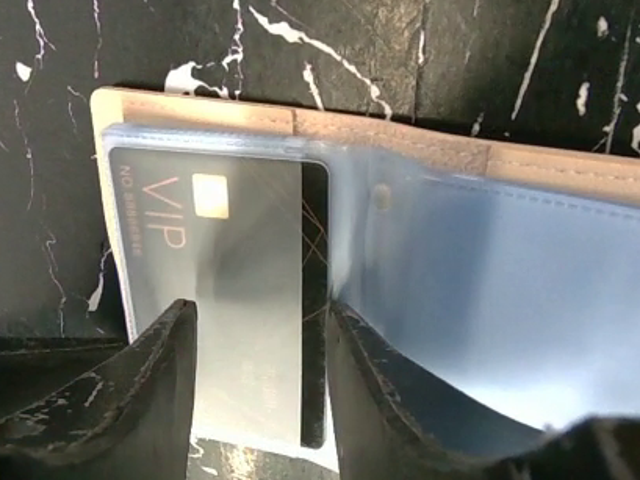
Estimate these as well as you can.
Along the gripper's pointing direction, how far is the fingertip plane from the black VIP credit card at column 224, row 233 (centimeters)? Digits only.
1.6

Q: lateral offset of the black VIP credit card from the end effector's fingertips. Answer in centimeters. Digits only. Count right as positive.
-0.9

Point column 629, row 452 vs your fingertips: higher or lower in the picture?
lower

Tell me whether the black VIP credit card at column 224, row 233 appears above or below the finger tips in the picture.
above

